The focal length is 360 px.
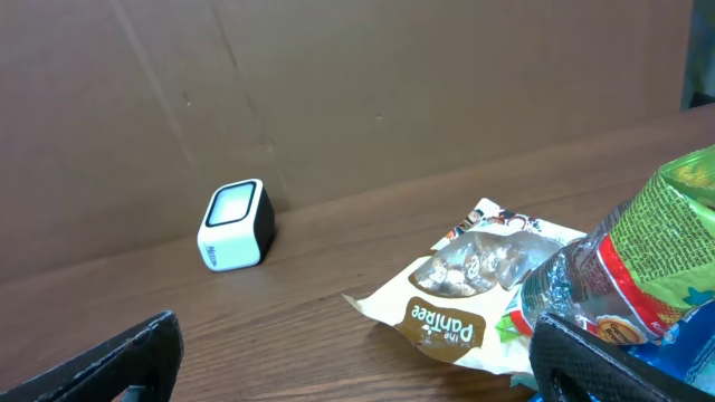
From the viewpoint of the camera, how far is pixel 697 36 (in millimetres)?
533

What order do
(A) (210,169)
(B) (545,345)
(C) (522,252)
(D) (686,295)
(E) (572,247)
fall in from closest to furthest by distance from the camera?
1. (B) (545,345)
2. (D) (686,295)
3. (E) (572,247)
4. (C) (522,252)
5. (A) (210,169)

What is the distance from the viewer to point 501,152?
61.1 centimetres

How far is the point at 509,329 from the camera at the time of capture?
24.8 centimetres

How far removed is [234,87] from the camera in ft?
1.881

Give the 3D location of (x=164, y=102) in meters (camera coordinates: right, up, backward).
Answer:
(-0.308, 0.158, -0.585)

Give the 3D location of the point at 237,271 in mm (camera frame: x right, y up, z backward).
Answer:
(-167, -104, -519)

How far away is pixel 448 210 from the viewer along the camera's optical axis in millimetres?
503

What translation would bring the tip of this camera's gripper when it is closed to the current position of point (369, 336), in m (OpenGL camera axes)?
(0.015, -0.095, -0.247)

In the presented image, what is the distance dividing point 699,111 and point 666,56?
0.324 feet

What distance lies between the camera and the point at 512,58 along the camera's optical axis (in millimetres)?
548

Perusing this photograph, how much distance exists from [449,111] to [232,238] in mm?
385

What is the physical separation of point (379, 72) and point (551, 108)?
284mm

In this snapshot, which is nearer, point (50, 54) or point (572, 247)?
point (572, 247)

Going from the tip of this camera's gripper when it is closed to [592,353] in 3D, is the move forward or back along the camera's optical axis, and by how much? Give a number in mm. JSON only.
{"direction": "back", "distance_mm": 24}

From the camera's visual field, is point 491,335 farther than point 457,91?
No

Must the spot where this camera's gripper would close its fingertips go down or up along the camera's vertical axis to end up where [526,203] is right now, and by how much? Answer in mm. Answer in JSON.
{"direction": "up", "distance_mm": 29}

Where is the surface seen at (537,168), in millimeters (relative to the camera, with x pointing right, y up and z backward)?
(276, 47, -541)

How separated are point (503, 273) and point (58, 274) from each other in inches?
32.09

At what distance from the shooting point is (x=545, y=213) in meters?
0.432

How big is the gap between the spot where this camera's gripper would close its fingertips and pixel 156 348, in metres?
0.047

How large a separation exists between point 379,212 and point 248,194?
0.652 feet

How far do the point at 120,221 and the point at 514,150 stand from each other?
731 millimetres

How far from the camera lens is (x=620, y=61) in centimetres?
54.8

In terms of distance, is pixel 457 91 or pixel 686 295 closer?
pixel 686 295

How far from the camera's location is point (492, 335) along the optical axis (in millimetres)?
256

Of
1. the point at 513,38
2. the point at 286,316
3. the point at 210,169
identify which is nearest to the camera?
the point at 286,316
